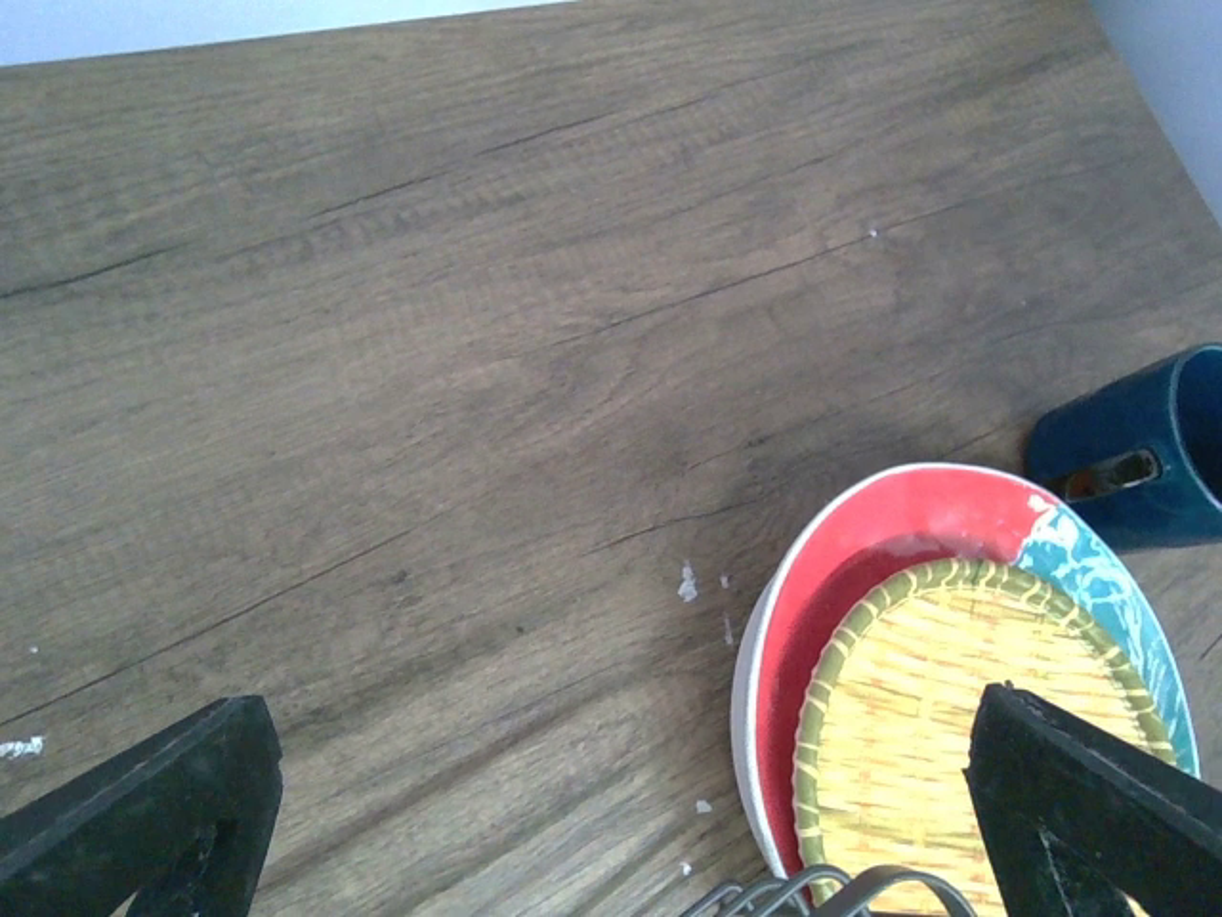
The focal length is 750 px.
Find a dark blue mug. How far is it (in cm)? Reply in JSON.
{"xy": [1131, 453], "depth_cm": 31.6}
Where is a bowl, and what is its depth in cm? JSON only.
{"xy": [913, 514], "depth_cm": 32.1}
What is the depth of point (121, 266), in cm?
27.3
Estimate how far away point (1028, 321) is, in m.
0.429
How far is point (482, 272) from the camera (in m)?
0.322
